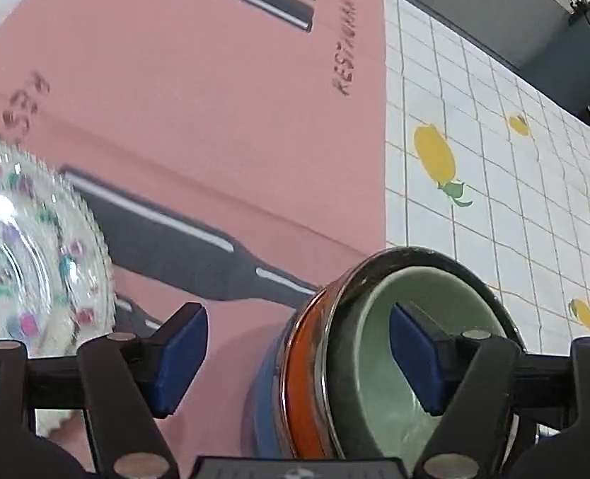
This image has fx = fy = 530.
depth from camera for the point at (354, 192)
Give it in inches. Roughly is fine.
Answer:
Estimated at 15 inches.
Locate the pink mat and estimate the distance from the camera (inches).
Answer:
(190, 83), 13 inches
